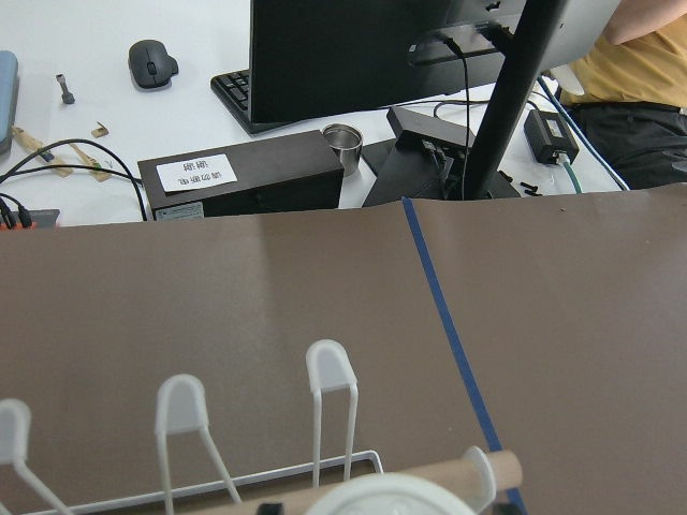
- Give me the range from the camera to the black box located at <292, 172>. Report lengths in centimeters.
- About 58.7cm
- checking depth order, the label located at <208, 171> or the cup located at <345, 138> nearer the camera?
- The label
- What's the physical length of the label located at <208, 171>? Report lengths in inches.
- About 3.1in
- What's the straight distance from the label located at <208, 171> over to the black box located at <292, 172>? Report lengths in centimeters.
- About 9.6cm
